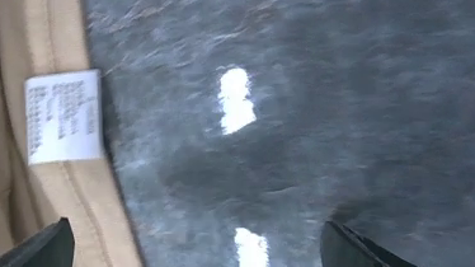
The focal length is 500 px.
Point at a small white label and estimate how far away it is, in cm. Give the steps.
Position in the image: (62, 104)
Edges: (61, 74), (66, 160)
Span in the image = √((66 - 61)² + (160 - 74)²) = 86 px
Actual span ≈ 3.0 cm
Depth = focal length · actual span / span in the image = 500 · 3.0 / 86 = 17.4 cm
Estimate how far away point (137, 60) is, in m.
0.165
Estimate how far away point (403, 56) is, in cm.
13.3
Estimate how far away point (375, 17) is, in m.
0.133
